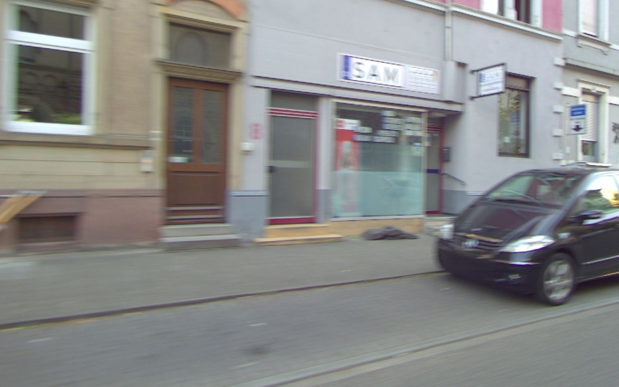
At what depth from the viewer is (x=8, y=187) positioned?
22.8 feet

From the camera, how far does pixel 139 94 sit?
25.0ft

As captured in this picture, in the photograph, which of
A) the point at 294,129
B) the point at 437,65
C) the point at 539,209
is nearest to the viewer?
the point at 539,209

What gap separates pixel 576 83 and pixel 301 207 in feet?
30.3

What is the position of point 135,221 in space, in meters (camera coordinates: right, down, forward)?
(-2.73, 0.42, 7.65)

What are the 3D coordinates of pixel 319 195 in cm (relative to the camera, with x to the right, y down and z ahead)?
(21, 4, 927)

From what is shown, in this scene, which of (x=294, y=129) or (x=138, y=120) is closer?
(x=138, y=120)

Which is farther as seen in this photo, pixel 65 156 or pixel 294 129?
pixel 294 129

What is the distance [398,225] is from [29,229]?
670cm

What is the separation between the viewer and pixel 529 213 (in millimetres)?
5452

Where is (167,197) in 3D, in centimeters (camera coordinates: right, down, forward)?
(-238, 6, 812)

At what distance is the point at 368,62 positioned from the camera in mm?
9458

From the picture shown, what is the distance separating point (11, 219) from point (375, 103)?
21.6 feet

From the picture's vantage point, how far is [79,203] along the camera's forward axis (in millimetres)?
7283

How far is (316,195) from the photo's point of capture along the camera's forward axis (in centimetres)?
928

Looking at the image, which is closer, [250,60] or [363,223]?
[250,60]

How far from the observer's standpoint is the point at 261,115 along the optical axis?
8571 mm

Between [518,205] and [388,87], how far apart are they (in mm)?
4745

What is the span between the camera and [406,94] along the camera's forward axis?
9970mm

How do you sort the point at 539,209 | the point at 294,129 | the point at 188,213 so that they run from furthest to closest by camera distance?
1. the point at 294,129
2. the point at 188,213
3. the point at 539,209

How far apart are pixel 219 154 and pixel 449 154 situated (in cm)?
566

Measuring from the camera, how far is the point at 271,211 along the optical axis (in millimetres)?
8974

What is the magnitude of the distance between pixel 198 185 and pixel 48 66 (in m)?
5.99
